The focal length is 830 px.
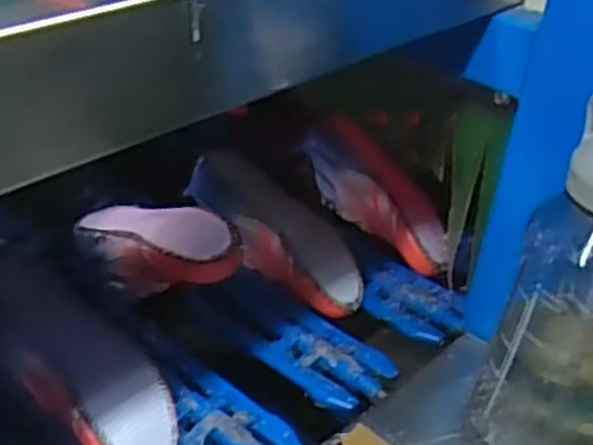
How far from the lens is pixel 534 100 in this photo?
68.9cm

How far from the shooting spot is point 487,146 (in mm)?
788

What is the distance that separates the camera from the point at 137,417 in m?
0.696

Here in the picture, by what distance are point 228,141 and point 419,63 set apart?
0.352 metres

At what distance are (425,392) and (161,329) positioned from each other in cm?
27.4

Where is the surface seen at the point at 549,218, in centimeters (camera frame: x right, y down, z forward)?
(18.7, -0.3, 62.2)

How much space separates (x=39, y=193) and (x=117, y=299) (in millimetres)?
280

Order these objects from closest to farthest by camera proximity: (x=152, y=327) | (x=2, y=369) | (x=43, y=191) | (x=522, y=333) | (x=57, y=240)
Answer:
1. (x=522, y=333)
2. (x=2, y=369)
3. (x=152, y=327)
4. (x=57, y=240)
5. (x=43, y=191)

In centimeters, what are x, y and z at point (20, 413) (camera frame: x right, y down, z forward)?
(-24.0, 16.6, 71.6)

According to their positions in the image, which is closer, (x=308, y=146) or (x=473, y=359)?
(x=473, y=359)

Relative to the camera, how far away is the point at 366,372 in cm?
81.5

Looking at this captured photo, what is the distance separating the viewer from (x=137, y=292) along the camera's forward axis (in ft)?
2.780

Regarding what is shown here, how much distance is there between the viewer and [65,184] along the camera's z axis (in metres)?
1.061

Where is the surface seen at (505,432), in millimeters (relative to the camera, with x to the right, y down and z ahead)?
(171, 172, 685)

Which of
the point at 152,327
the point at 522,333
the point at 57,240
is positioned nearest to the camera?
the point at 522,333

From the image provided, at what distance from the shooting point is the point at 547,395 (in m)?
0.650

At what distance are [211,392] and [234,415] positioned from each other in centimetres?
3.8

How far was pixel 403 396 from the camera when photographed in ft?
2.482

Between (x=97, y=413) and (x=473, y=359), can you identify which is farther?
(x=473, y=359)

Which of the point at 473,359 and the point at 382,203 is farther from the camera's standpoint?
the point at 382,203

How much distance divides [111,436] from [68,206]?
1.495 ft

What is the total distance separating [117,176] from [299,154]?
0.241m

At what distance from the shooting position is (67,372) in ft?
2.285
